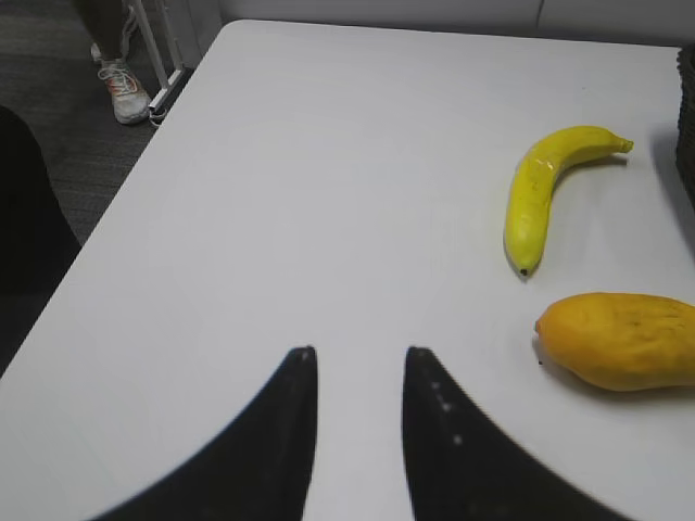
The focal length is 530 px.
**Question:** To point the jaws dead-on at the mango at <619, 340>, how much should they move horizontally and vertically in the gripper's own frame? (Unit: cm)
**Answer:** right: 14.7 and down: 8.1

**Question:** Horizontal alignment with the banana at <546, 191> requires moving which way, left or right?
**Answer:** right

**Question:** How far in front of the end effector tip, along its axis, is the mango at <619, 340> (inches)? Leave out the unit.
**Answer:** 6.3

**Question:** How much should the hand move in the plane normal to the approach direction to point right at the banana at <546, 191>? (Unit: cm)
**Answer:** right: 14.4 and down: 3.2

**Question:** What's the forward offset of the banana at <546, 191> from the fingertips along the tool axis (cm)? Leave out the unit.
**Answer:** 29.0

